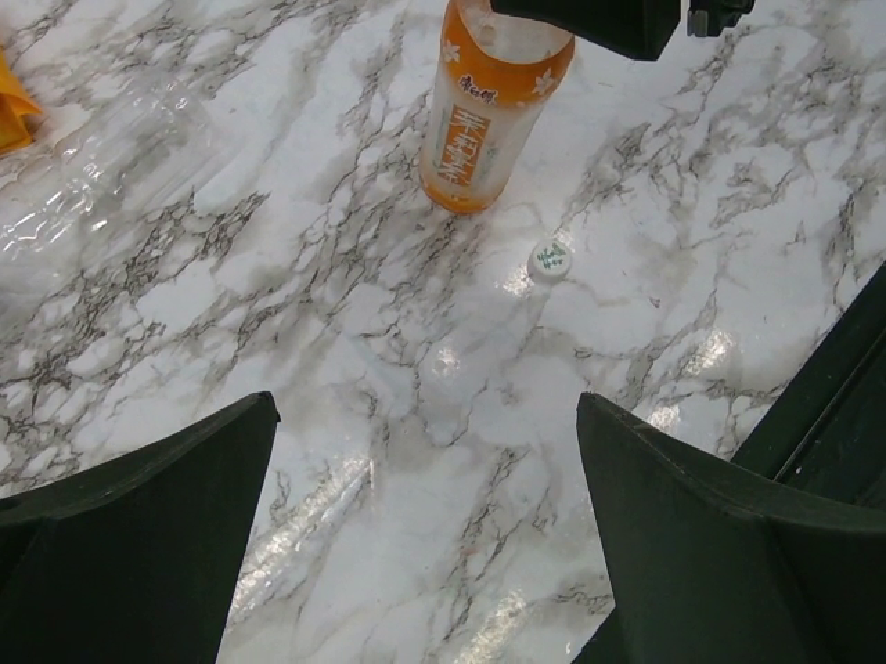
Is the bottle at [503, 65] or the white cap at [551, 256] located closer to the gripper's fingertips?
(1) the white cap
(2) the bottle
2

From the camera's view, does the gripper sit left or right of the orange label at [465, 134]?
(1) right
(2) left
2

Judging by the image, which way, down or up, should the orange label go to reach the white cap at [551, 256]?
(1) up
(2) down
2

